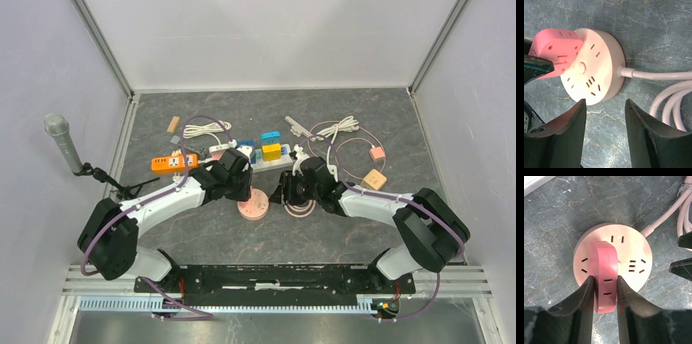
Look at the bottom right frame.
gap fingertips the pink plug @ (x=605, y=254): 32 millimeters
